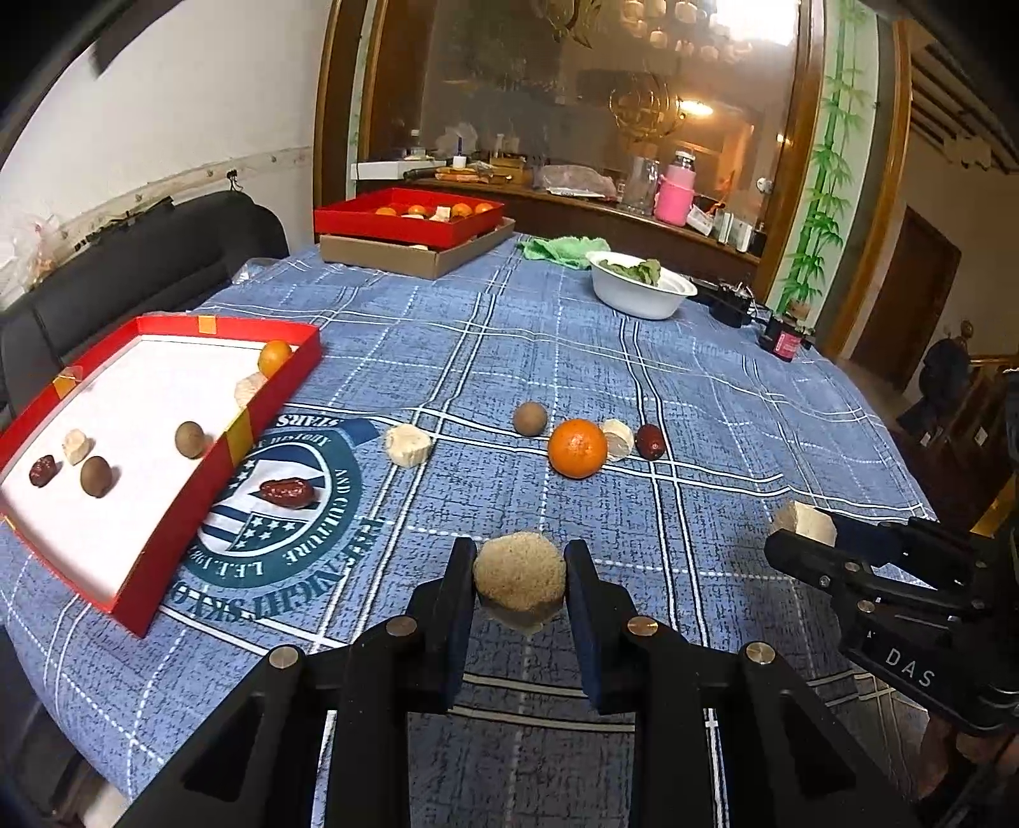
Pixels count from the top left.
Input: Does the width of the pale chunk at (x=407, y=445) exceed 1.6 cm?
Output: yes
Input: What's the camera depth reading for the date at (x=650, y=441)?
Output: 25 cm
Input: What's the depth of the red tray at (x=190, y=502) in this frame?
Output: 15 cm
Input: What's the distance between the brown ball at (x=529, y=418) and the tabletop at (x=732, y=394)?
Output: 23 cm
